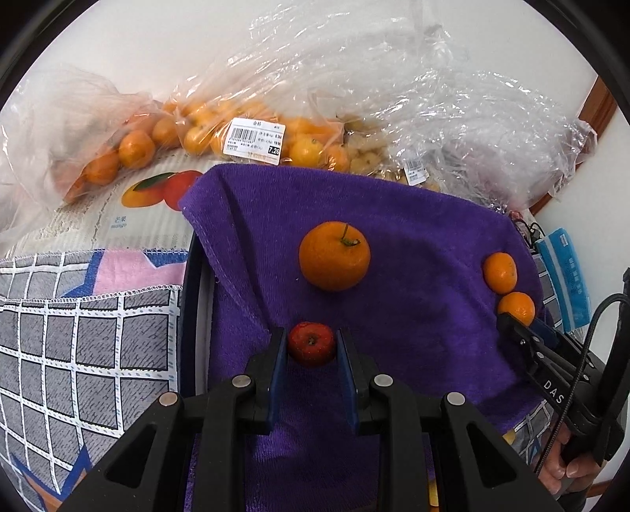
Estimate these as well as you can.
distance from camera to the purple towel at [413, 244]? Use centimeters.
~19.3 centimeters
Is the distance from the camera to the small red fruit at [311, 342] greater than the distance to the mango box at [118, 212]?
no
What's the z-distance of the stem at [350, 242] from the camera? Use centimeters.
~13.4 centimeters
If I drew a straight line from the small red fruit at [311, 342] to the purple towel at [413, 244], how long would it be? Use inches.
~5.3 inches
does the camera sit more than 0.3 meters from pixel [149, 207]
no
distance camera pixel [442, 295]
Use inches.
~6.9 inches
